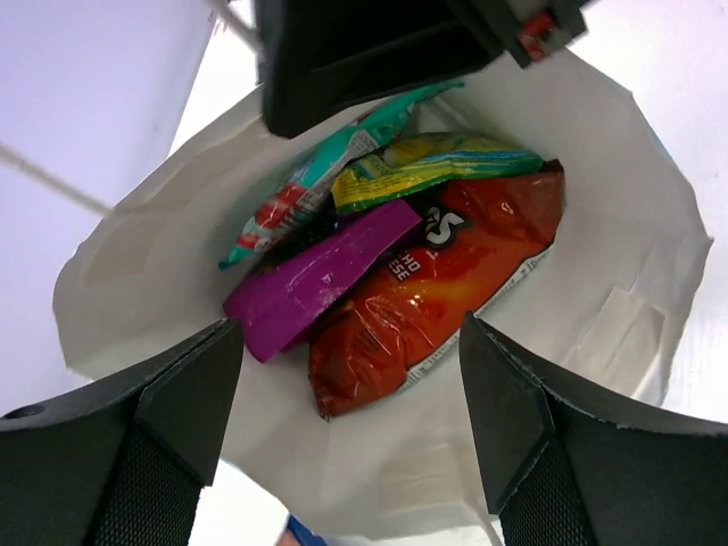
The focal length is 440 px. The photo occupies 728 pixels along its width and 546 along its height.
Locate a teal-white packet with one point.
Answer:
(302, 199)

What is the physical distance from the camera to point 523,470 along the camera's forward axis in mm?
96

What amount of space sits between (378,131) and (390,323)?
0.373 ft

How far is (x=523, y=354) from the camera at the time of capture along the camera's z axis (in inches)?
4.39

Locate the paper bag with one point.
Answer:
[138,251]

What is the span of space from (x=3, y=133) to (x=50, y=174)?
60 millimetres

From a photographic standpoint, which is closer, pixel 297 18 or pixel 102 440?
pixel 102 440

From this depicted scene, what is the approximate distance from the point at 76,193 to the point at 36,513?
62.1cm

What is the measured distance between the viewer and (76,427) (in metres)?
0.07

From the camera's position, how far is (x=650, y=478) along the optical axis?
0.06 metres

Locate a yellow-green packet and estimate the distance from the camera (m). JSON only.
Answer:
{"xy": [438, 159], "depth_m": 0.255}

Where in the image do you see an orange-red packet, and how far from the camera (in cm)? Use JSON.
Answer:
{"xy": [444, 296], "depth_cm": 27.1}

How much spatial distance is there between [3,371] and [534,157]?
0.61 metres

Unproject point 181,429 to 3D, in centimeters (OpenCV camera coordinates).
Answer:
(-4.5, 3.6, 10.4)

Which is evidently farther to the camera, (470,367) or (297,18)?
(470,367)

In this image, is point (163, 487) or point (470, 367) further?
point (470, 367)

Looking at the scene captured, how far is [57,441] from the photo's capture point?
0.07 m

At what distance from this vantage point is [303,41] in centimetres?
11.1

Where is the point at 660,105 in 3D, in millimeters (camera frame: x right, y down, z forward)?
(238, -141, 361)

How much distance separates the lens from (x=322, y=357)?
29.0 centimetres

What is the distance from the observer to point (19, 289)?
1.709ft

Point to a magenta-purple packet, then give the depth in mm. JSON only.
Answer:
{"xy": [320, 279], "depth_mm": 261}
